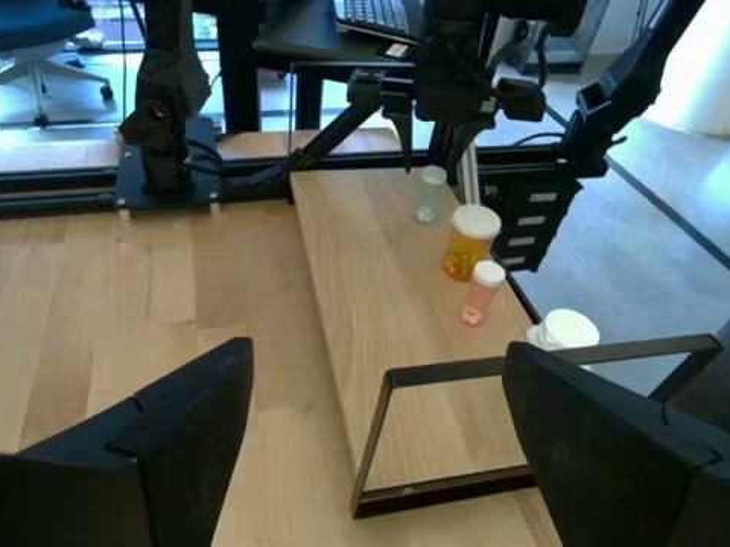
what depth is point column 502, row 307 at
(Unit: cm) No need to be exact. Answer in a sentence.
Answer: Point column 502, row 307 lies at roughly 49 centimeters from the camera.
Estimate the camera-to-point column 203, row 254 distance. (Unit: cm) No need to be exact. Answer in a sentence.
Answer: The camera sees point column 203, row 254 at a depth of 55 centimeters.
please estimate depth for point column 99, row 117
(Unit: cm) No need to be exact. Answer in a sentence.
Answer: In this image, the depth of point column 99, row 117 is roughly 225 centimeters.
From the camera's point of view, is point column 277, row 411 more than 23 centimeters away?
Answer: Yes.
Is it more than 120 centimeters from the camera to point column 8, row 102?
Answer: Yes.
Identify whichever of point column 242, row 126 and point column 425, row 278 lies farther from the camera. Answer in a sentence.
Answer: Between point column 242, row 126 and point column 425, row 278, the greater distance from the camera belongs to point column 242, row 126.
